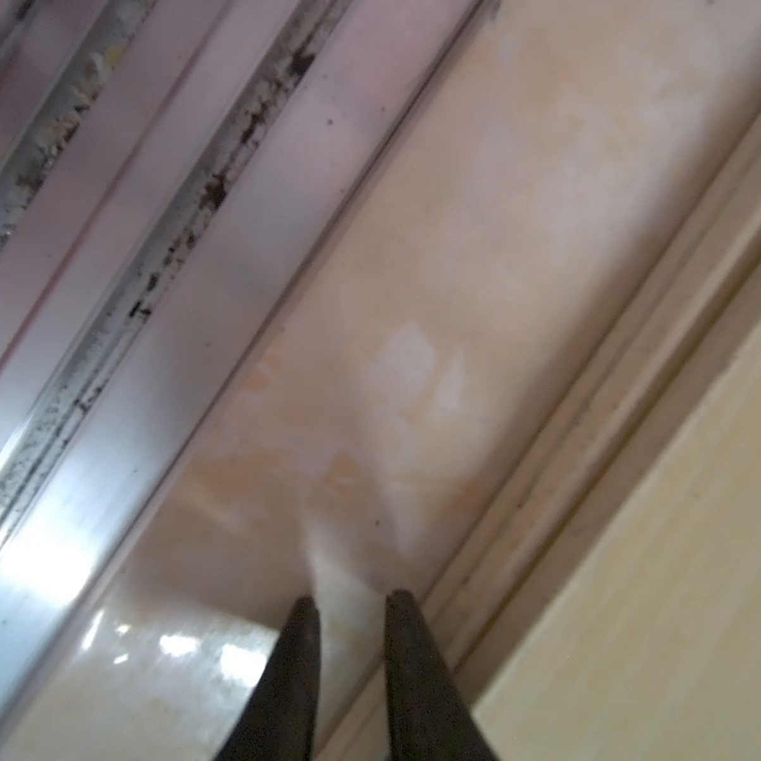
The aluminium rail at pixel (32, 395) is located 82 mm from the end effector's fingertips.
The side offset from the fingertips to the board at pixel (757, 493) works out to 95 mm right.
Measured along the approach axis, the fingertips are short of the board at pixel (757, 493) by 15 mm.
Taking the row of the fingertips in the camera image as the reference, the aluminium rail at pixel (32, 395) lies above it.
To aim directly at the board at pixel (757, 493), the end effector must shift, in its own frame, up.
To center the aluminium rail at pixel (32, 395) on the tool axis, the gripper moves 68 mm left and 44 mm up.
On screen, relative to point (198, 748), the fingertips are higher.
